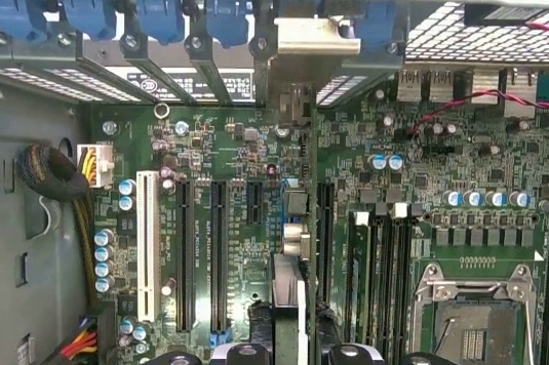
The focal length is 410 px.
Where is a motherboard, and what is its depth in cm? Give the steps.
Position in the image: (433, 207)
Endpoints: (96, 206), (548, 236)
Size in pixels = √((548 - 96)² + (236 - 206)²) = 453 px
Physical size ≈ 27.3 cm
Depth = focal length × physical size / size in pixels = 410 × 27.3 / 453 = 24.7 cm
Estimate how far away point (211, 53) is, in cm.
12.7
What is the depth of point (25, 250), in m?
0.182
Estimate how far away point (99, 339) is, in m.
0.219
